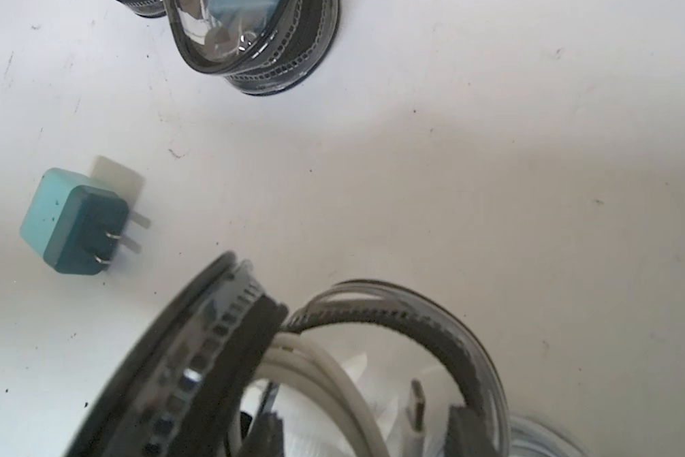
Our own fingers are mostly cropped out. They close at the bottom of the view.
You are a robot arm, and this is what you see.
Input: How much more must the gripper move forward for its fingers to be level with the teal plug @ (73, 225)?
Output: roughly 12.9 cm
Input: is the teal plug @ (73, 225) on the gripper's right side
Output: no
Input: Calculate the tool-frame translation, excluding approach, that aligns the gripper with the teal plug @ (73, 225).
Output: 14.1 cm to the left, 3.3 cm down
